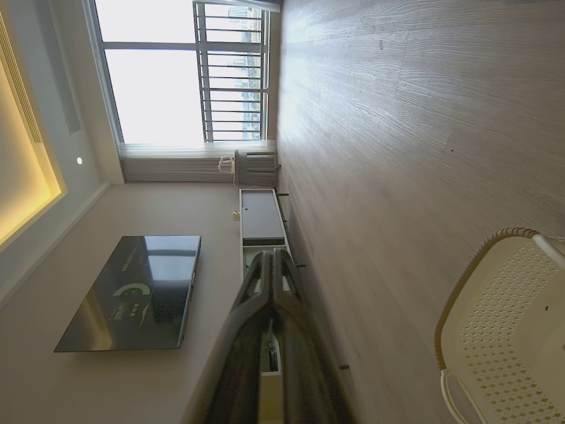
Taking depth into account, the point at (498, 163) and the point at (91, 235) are 3.42 metres apart.
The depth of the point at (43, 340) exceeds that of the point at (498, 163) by 1.36 metres.
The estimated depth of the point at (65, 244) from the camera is 2.84 metres.
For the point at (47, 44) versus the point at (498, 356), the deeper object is the point at (47, 44).
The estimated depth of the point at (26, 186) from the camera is 2.71 metres.
